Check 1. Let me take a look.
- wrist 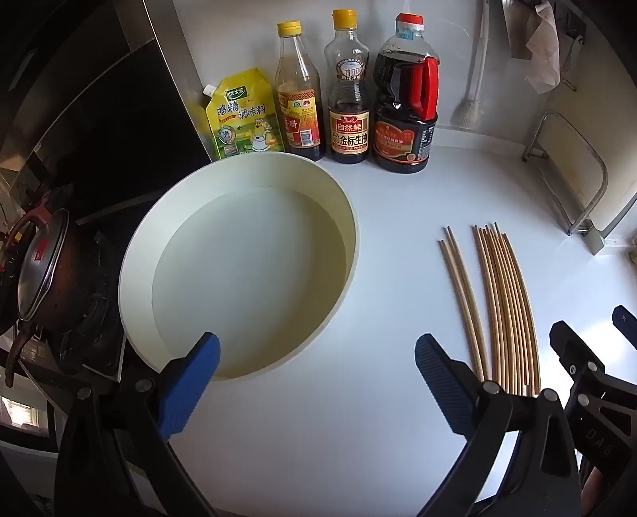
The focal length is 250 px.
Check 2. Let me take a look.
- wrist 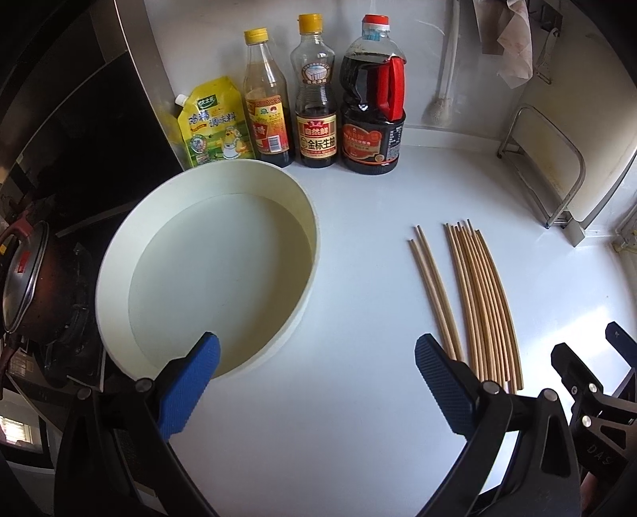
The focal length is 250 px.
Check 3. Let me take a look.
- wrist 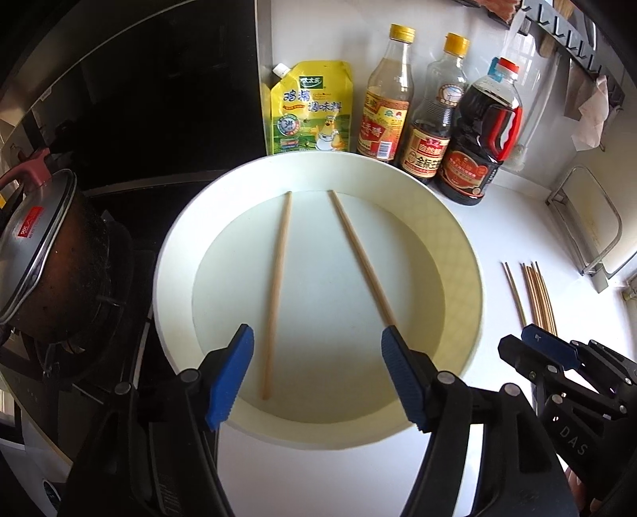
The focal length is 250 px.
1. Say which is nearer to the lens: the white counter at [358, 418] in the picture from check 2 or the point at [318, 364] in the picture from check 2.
That would be the white counter at [358, 418] in the picture from check 2.
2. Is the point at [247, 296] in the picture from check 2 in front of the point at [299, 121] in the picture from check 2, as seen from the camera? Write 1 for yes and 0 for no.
1
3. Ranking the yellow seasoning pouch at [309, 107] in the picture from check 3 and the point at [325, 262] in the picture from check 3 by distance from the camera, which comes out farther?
The yellow seasoning pouch at [309, 107] in the picture from check 3 sits farther back.
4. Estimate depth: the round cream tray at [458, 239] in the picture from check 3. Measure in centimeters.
The round cream tray at [458, 239] in the picture from check 3 sits about 21.7 cm away.
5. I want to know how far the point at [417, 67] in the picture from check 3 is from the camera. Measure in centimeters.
It's 23.0 cm away.
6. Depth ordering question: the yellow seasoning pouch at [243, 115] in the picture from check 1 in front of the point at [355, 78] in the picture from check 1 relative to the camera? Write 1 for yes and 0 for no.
0
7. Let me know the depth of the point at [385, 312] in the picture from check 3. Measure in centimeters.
Approximately 22.2 cm.
